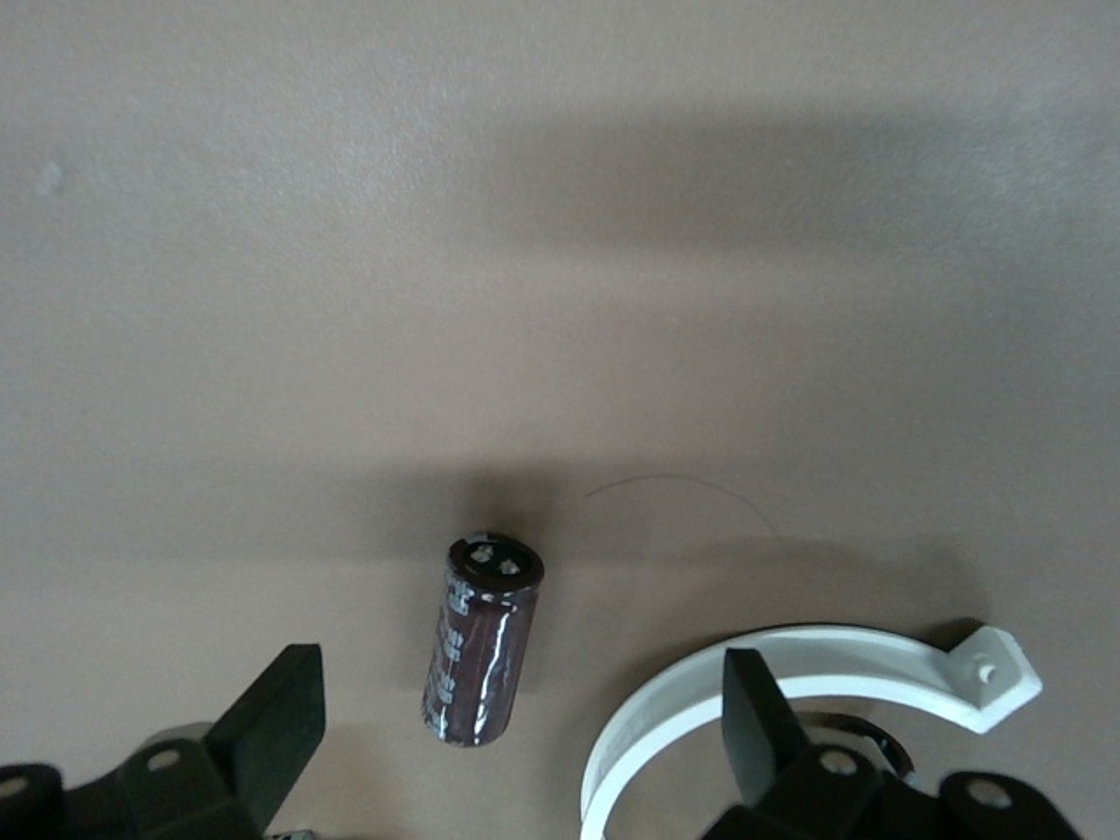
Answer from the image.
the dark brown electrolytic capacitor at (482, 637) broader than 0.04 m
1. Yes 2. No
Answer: 2
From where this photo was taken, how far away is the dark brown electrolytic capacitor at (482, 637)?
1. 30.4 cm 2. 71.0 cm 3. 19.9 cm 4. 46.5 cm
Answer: 3
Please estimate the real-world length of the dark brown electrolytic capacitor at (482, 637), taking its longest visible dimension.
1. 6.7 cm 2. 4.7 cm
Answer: 1
